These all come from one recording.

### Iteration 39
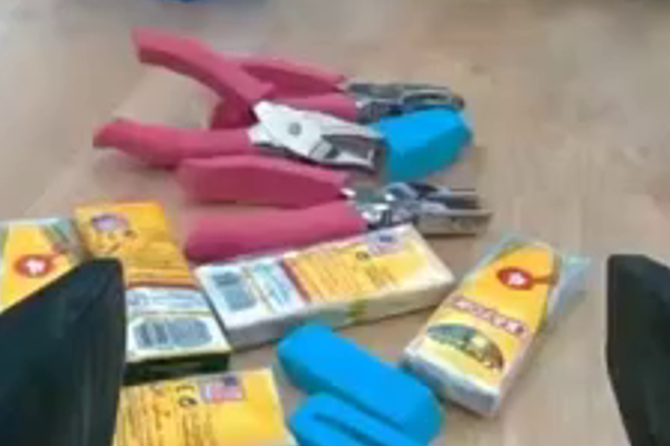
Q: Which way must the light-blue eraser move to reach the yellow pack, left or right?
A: right

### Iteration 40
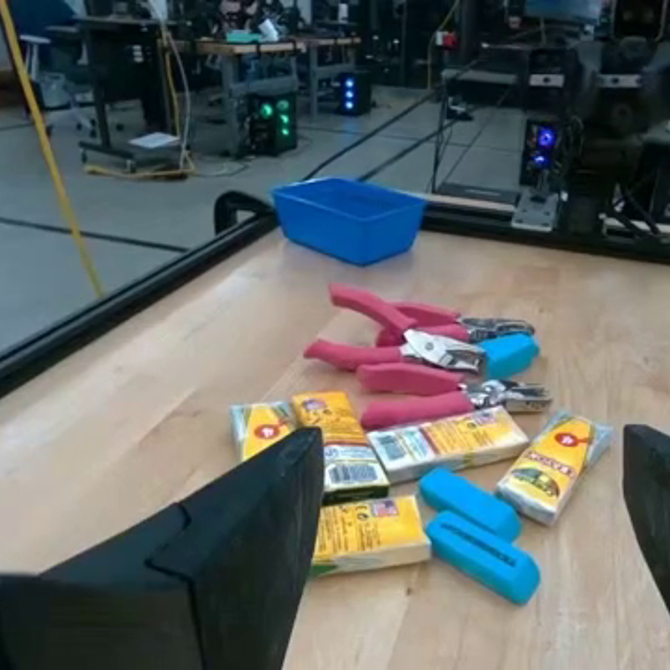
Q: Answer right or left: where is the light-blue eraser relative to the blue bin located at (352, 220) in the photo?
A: right
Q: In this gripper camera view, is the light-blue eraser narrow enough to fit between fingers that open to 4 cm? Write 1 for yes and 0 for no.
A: 1
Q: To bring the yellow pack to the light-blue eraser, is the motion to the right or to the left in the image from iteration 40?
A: left
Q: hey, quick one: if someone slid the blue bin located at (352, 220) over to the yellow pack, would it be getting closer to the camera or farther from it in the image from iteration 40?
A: closer
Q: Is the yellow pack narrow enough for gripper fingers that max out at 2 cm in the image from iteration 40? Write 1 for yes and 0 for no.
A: 0
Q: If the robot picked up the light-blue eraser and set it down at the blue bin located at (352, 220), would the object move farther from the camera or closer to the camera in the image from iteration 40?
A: farther
